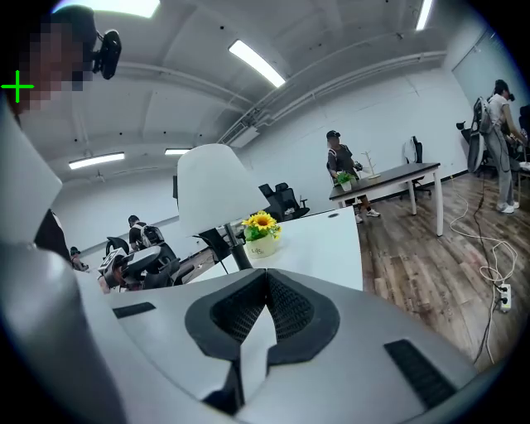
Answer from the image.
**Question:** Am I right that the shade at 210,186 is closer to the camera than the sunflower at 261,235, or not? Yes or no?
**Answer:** yes

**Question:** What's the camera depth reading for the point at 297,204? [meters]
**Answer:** 3.00 meters

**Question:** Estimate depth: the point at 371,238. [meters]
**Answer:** 1.46 meters

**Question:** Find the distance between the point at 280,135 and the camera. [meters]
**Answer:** 3.22 meters

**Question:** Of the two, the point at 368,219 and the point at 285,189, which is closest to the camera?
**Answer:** the point at 368,219

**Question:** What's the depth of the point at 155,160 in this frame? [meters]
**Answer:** 3.13 meters

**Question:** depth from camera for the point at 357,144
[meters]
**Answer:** 2.25 meters

